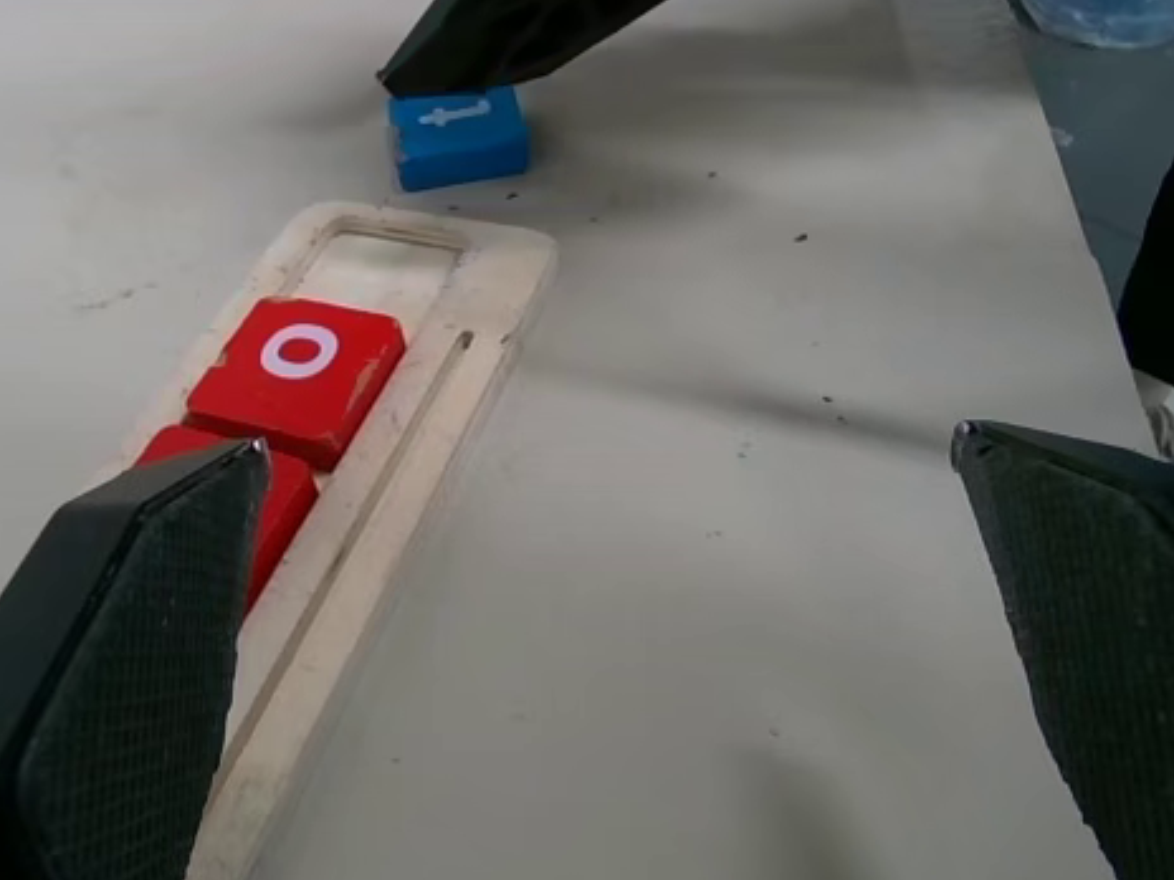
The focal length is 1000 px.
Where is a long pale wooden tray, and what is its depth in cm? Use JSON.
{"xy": [309, 623], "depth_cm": 15.3}
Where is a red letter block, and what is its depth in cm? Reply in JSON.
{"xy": [299, 378], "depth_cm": 18.2}
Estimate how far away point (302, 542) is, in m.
0.161
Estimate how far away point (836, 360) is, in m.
0.185
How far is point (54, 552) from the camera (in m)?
0.072
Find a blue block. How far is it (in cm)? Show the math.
Pixel: (456, 137)
Edge pixels: (396, 146), (526, 130)
Apparent size = √((526 - 396)² + (146 - 130)²) = 131 px
Actual size ≈ 3.0 cm
Distance = focal length × actual size / apparent size = 1000 × 3.0 / 131 = 22.9 cm
